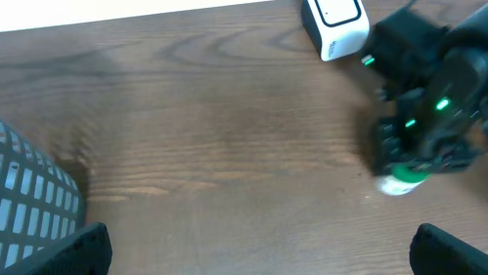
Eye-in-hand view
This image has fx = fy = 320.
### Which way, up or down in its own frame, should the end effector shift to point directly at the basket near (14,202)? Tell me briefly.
Move the gripper down.

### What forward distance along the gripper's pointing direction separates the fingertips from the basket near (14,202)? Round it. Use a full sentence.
Along the gripper's pointing direction, the basket near (14,202) lies ahead of the fingertips by 16 cm.

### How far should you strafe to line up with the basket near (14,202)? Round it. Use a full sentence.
Measured sideways from the fingers, the position of the basket near (14,202) is 22 cm to the left.

